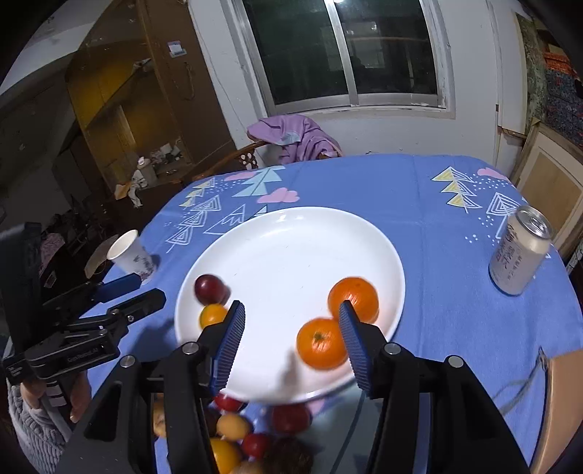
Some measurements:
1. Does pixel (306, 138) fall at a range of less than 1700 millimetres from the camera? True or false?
true
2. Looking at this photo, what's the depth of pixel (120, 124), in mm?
1217 millimetres
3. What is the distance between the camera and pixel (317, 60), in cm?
96.0 centimetres
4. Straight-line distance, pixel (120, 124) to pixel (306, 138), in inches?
62.9 inches
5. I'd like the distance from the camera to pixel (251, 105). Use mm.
1149 millimetres
